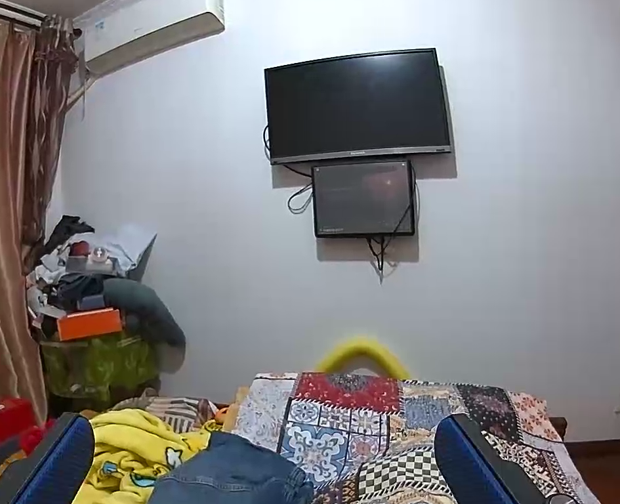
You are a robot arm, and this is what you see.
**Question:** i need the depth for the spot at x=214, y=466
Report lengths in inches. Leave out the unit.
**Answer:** 21.0

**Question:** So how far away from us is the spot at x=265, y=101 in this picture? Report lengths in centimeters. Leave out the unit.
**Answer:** 173.2

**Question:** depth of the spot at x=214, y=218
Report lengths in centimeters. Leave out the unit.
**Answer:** 182.1

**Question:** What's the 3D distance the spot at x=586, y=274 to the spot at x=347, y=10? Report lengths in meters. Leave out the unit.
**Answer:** 1.513

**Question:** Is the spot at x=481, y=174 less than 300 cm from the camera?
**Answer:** yep

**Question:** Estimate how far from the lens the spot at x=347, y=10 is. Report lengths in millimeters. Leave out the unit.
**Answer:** 1606

